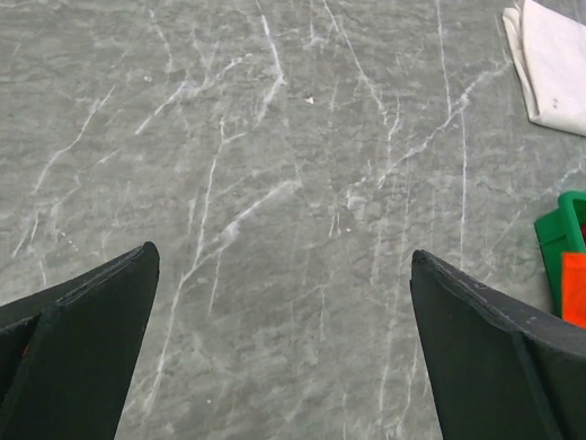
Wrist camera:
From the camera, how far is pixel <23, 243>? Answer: The camera is 35.7 centimeters from pixel <23, 243>.
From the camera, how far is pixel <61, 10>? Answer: The camera is 44.3 centimeters from pixel <61, 10>.
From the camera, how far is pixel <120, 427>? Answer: The camera is 33.4 centimeters from pixel <120, 427>.
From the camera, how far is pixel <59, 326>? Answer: The camera is 9.1 centimeters from pixel <59, 326>.
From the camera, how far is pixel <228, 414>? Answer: The camera is 36.0 centimeters from pixel <228, 414>.
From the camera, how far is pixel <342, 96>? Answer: The camera is 52.1 centimeters from pixel <342, 96>.
